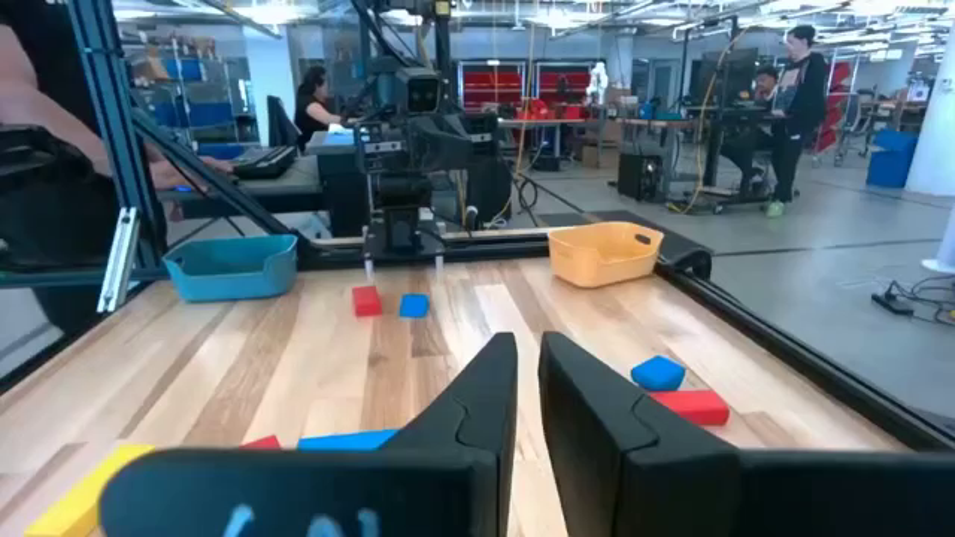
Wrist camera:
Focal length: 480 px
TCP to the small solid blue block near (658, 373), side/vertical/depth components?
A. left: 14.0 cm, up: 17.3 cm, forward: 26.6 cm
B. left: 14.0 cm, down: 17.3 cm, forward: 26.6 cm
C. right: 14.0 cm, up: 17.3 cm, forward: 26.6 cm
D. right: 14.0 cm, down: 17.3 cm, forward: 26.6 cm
D
